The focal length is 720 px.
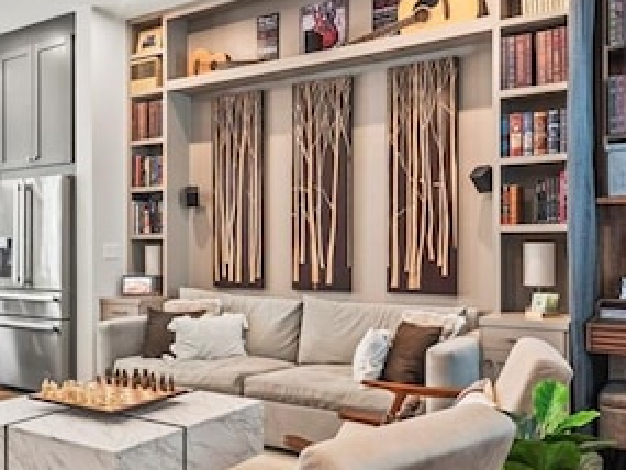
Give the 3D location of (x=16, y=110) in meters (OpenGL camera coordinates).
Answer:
(-2.52, 1.06, -5.91)

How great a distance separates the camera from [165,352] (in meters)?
4.72

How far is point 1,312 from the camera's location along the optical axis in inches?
226

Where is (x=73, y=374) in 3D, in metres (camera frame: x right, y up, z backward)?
(-1.87, -1.09, -5.37)

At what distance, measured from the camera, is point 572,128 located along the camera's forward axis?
388 cm

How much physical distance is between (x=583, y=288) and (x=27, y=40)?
4.65m

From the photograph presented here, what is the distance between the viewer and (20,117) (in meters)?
5.88

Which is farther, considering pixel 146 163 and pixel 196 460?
pixel 146 163

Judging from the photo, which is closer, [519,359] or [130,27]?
[519,359]

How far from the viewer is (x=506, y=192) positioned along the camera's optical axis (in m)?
4.32

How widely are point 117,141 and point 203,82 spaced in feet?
2.89

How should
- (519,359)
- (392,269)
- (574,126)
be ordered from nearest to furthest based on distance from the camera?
(519,359), (574,126), (392,269)

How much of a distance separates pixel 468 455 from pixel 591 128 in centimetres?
299

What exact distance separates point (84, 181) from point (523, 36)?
3.21 metres

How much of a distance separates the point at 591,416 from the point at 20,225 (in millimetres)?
4827

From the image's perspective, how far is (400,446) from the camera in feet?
4.39

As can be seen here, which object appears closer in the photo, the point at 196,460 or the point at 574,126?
the point at 196,460

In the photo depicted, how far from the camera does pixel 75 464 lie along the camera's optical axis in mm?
2487

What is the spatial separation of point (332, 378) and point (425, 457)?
2.77m

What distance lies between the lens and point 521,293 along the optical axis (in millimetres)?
4472

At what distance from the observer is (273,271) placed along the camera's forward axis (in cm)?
537

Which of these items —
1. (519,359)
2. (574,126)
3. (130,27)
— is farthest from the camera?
(130,27)

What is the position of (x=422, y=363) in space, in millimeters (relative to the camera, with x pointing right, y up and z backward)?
(562, -686, -3913)
